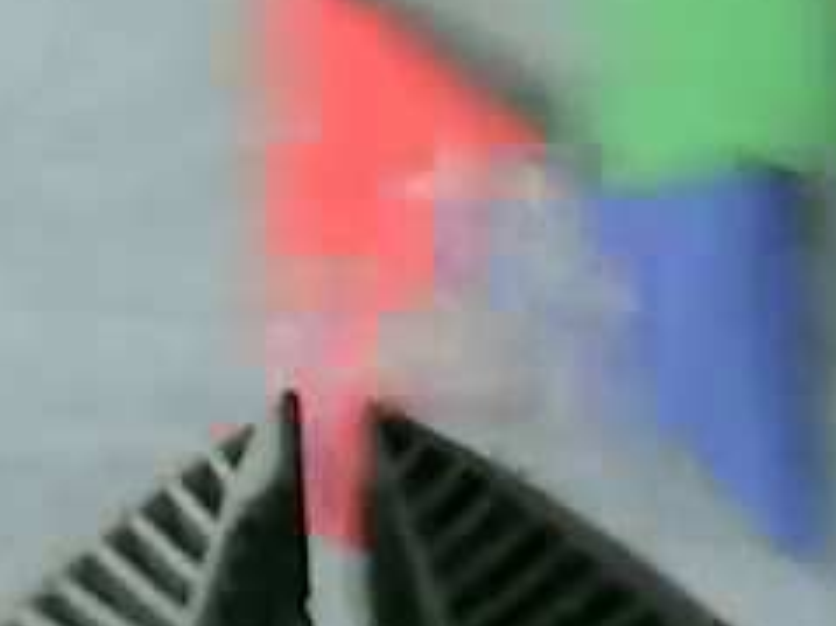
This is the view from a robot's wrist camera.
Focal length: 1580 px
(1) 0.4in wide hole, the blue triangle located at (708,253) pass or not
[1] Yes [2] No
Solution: [2]
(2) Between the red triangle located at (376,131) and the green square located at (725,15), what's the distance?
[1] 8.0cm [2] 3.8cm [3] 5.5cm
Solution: [3]
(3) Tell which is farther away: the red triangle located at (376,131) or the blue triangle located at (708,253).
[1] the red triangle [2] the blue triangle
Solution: [1]
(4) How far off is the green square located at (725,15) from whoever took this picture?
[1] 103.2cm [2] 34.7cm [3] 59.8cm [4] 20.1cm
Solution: [4]
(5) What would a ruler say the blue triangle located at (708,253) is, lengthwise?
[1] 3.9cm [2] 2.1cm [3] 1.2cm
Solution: [1]
